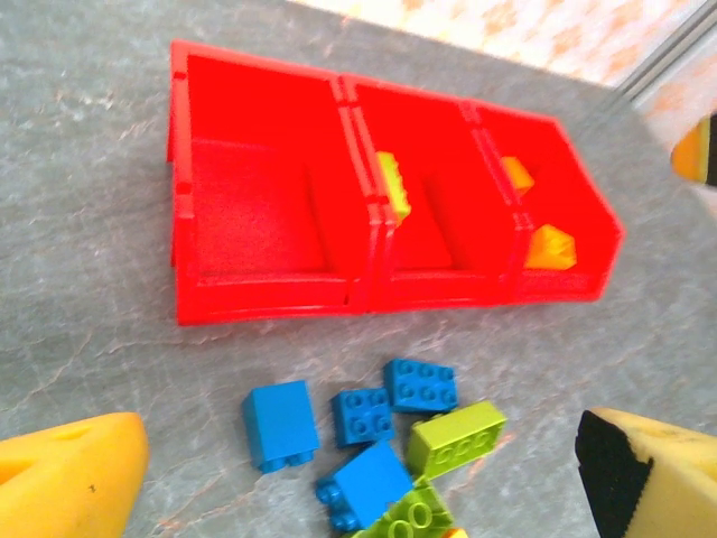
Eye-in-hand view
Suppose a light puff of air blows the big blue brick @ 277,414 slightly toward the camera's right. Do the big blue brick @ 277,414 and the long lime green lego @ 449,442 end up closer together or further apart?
Closer together
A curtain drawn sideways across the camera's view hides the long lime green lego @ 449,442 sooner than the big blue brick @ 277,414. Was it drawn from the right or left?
Right
